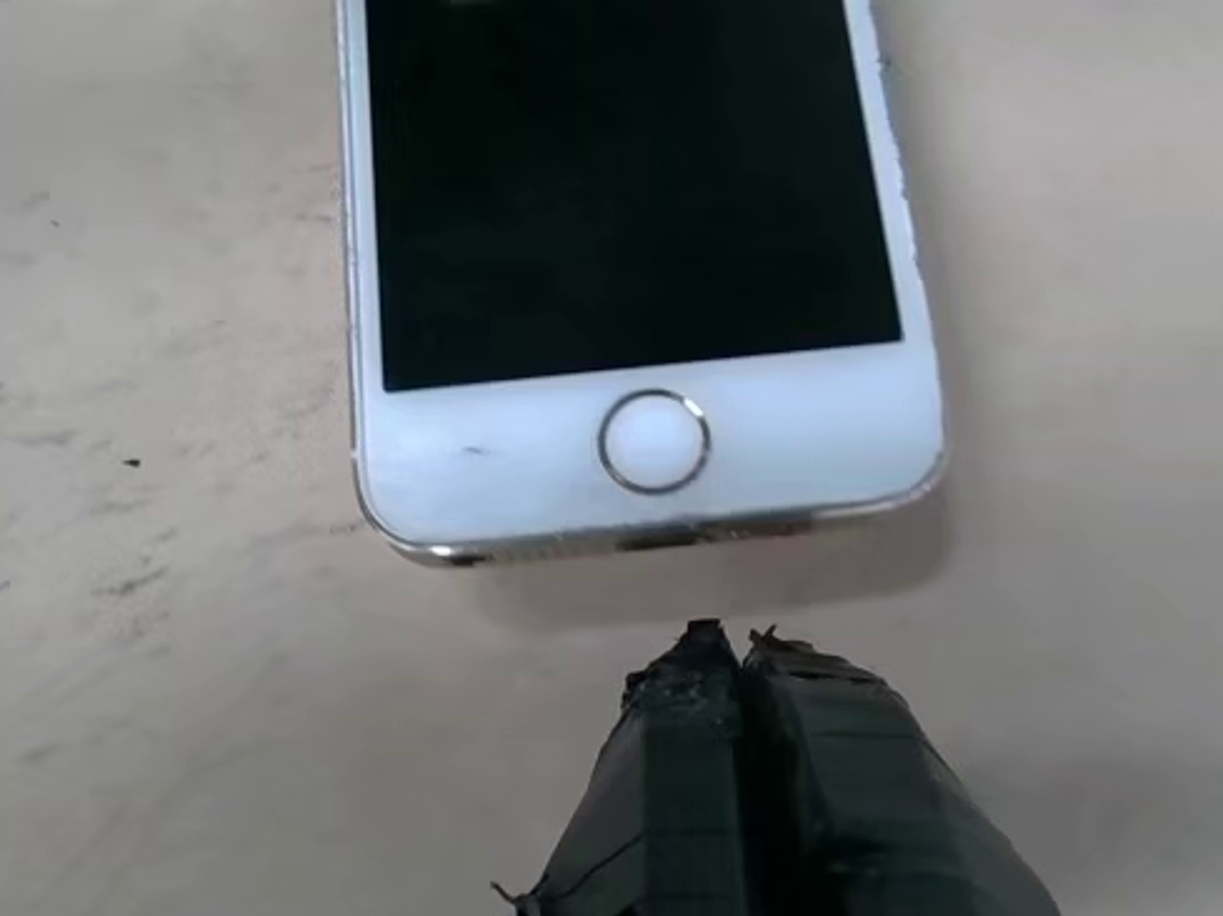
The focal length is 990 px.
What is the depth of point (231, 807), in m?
0.11
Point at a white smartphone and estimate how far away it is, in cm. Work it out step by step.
Position in the image: (641, 306)
Opposite edges: (351, 283), (916, 263)
Apparent span = √((916 − 351)² + (283 − 263)²) = 565 px
True span ≈ 5.7 cm
Distance = focal length × true span / apparent span = 990 × 5.7 / 565 = 10.0 cm
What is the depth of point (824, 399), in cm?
9.8
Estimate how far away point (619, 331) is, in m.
0.10
